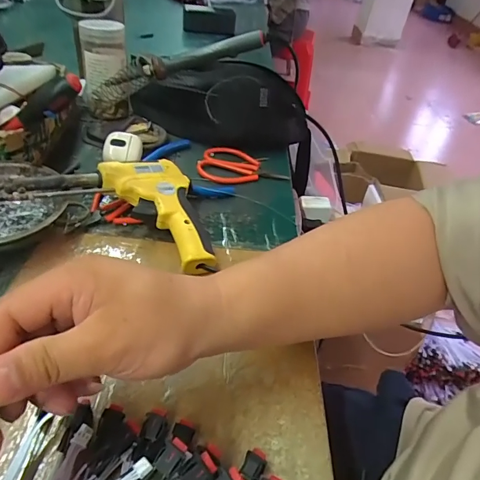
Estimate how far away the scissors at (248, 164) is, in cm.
53.3
